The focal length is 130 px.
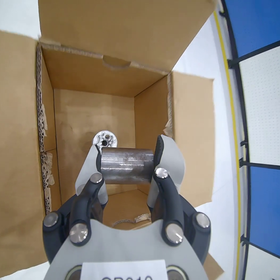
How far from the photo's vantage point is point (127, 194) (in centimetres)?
36.1

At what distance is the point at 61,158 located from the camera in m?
0.296

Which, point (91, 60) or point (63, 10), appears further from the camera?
point (91, 60)

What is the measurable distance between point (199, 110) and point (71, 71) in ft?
0.909

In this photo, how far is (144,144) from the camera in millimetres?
343

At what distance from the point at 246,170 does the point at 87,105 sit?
2534 millimetres

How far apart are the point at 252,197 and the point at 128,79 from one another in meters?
2.670

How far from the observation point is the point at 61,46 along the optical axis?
0.551ft

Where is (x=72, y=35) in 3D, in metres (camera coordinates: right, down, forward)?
(-0.089, -0.139, 0.158)

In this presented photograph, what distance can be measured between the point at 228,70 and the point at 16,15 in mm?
2295

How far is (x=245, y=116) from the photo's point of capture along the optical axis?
72.51 inches

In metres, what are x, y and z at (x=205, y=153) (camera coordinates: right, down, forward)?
(0.150, 0.036, 0.302)

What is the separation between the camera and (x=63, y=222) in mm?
68

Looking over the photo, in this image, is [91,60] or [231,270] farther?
[231,270]

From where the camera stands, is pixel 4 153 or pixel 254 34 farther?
pixel 254 34

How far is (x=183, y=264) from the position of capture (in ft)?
0.160

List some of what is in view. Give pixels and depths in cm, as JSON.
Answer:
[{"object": "short dull metal cylinder", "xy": [125, 166], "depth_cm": 10.8}, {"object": "box", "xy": [85, 79], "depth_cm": 26.3}]

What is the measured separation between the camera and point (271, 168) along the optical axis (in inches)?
67.65
